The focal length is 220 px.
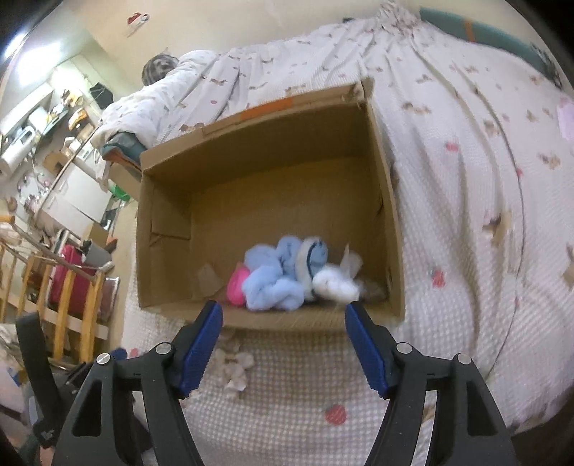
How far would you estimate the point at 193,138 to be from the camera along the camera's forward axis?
0.347m

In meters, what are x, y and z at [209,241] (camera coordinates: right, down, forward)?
(-0.113, -0.011, 0.314)

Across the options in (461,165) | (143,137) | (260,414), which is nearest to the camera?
(260,414)

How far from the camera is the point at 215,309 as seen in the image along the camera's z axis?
104mm

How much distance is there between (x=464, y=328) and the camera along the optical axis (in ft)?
0.495

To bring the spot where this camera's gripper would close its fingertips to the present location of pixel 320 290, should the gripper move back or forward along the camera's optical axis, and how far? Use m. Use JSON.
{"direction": "forward", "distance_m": 0.075}

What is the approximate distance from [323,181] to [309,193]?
2.3 centimetres

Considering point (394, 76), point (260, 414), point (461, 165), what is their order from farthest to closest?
point (394, 76)
point (461, 165)
point (260, 414)

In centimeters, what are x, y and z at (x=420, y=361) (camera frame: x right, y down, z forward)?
(5.0, 4.2, 6.2)

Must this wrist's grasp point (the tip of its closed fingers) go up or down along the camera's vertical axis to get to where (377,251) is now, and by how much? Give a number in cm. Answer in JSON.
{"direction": "up", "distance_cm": 3.3}

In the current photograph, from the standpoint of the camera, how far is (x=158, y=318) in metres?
0.295

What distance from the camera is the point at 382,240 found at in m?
0.227

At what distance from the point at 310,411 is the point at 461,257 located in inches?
9.34

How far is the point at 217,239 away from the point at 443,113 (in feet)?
1.522

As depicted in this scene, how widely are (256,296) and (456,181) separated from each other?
0.288 m

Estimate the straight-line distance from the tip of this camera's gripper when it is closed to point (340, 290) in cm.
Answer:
7.4

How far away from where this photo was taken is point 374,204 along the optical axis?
0.237 meters

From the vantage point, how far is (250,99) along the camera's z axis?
0.578 meters

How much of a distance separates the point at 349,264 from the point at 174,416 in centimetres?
21.0

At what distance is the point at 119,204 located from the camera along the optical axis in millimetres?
1935

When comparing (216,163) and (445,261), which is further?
(216,163)

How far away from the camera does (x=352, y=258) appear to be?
0.230m

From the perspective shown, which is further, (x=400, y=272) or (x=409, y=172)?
(x=409, y=172)

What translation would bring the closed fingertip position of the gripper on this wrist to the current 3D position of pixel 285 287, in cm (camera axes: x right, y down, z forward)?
(-0.1, 0.1, 7.9)

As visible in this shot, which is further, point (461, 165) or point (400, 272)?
point (461, 165)

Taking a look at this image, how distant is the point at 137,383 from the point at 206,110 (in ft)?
2.432

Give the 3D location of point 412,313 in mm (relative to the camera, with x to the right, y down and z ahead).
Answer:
(123, 63, 182)
